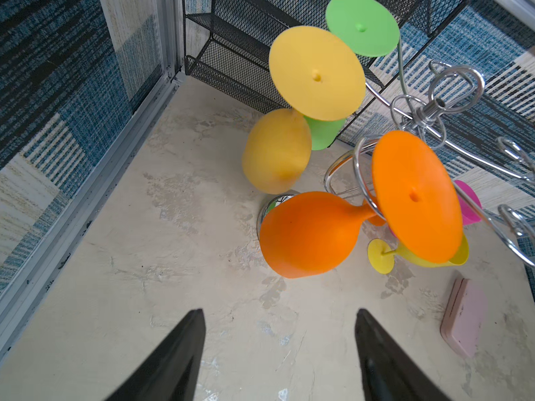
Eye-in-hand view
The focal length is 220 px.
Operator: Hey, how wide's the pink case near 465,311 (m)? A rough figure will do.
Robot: 0.09 metres
